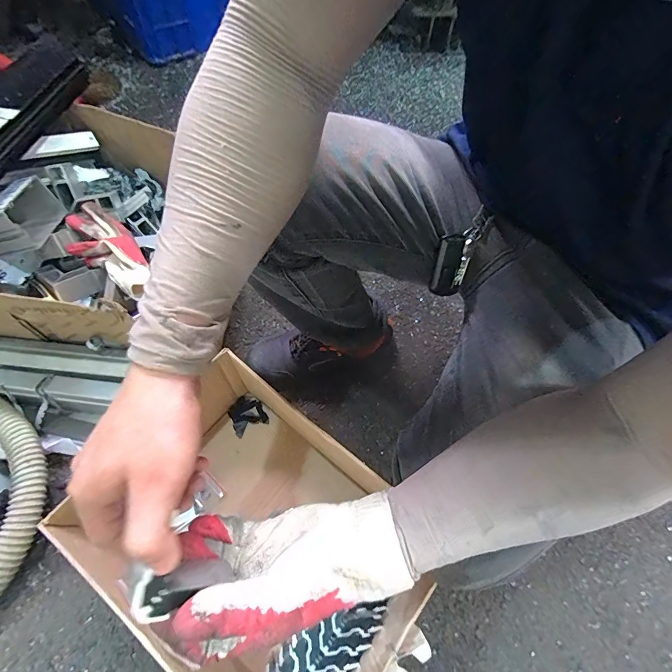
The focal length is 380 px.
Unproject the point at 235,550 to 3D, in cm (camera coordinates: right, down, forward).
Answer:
(-8.1, 17.4, 31.0)

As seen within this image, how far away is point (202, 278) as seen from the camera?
9.89 inches

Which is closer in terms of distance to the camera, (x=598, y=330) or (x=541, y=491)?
(x=541, y=491)

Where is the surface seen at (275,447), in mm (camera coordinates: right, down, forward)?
(-107, 198, 679)

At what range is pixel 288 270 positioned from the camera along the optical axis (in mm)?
402

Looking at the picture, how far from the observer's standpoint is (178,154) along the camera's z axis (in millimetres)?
255

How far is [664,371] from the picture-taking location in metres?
0.267

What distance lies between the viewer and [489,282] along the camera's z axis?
42.4cm

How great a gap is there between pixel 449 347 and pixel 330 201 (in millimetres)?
529

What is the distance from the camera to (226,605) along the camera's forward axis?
9.10 inches

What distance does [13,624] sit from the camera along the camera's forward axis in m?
0.557

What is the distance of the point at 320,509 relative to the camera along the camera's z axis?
30.8 cm

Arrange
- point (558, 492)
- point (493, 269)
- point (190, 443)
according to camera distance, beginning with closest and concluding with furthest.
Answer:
1. point (190, 443)
2. point (558, 492)
3. point (493, 269)

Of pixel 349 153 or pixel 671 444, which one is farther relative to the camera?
pixel 349 153

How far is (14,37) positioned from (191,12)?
62.3 centimetres

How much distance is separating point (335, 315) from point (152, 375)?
1.110ft

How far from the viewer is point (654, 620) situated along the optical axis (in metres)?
0.595

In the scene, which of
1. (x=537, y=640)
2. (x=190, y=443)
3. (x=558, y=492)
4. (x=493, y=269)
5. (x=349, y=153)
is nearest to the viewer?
(x=190, y=443)

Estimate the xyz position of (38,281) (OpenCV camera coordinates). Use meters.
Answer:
(-0.542, -0.100, 0.698)

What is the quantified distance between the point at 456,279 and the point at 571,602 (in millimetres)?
565

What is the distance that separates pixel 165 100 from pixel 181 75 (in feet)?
0.520

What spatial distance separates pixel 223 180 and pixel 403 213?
0.218 m

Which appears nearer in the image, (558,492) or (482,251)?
(558,492)
